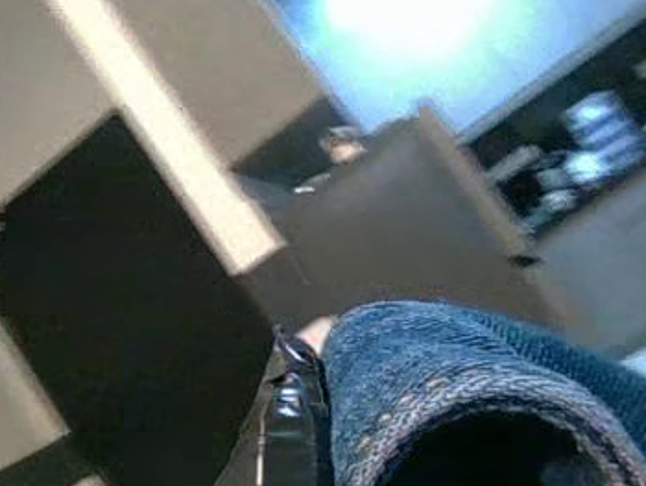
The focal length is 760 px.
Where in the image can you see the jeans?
(519, 453)

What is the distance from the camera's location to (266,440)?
0.233 feet

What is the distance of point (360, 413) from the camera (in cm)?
7.5

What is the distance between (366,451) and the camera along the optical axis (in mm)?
69

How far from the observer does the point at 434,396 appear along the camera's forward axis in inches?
2.66

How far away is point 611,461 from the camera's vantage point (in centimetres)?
6.2

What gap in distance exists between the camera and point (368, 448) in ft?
0.23

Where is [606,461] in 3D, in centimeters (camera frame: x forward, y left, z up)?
(6.3, -2.3, -1.8)

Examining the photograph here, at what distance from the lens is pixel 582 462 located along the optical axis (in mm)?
65

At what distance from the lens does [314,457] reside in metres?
0.07
